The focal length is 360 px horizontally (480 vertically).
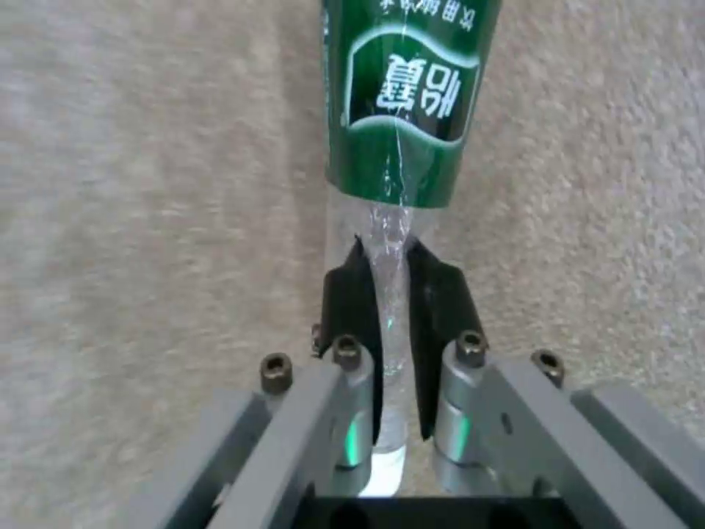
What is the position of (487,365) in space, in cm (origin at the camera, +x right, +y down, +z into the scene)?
(3.3, 1.8, 8.8)

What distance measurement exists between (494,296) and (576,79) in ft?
0.290

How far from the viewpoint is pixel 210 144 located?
0.576 feet

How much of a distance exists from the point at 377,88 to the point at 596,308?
15.3cm

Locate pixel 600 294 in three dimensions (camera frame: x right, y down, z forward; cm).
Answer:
(12.6, 1.1, 18.3)

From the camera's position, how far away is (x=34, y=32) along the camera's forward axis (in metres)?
0.171

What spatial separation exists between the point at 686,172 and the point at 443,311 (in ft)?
0.545

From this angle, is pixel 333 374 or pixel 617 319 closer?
pixel 333 374

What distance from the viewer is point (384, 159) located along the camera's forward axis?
0.366ft

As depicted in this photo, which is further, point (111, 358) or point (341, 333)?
point (111, 358)

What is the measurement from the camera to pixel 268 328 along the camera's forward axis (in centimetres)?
18.3

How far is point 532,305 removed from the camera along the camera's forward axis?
183 mm

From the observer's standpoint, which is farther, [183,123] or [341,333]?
[183,123]

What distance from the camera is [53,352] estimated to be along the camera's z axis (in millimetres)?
183

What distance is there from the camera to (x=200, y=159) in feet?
0.578

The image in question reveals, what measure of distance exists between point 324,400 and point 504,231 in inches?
5.47

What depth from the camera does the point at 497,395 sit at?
7.9 cm
